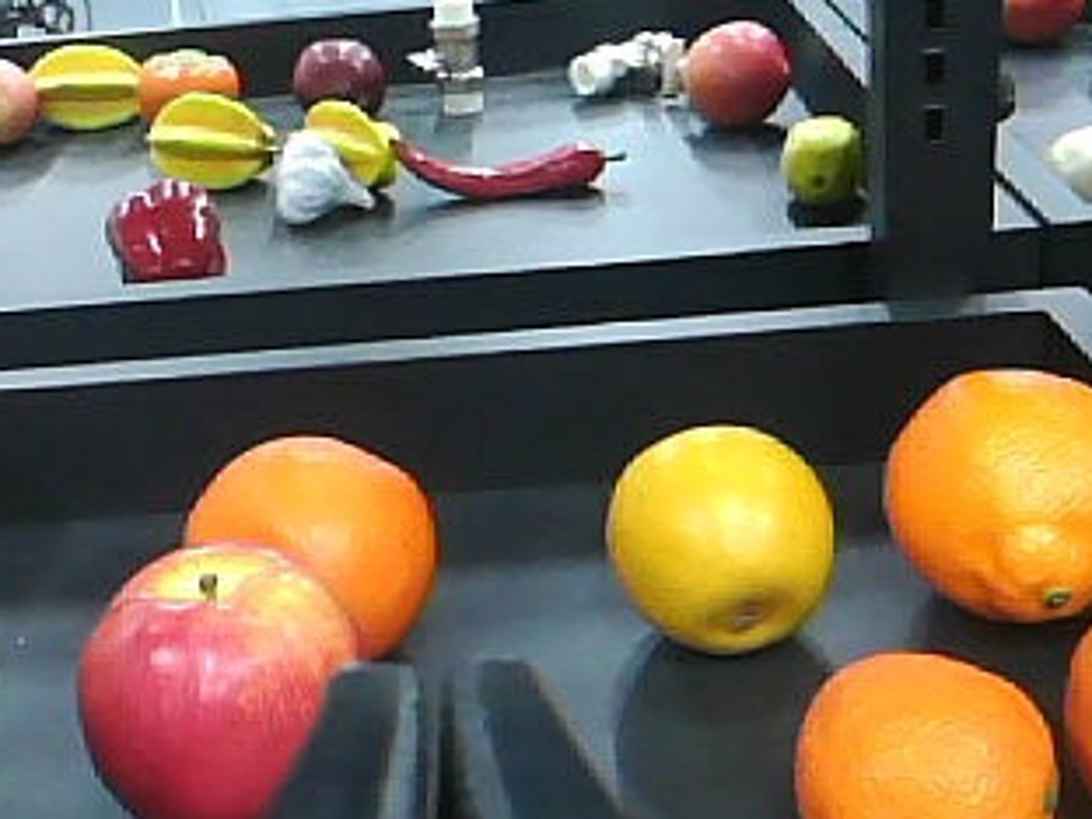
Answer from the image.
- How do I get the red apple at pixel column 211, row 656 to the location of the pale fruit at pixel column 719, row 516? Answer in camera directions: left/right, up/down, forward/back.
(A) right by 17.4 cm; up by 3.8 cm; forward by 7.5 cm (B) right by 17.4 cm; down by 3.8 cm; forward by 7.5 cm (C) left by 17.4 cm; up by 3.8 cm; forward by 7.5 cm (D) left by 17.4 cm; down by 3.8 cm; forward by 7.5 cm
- (A)
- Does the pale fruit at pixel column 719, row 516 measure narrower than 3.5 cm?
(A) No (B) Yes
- (A)
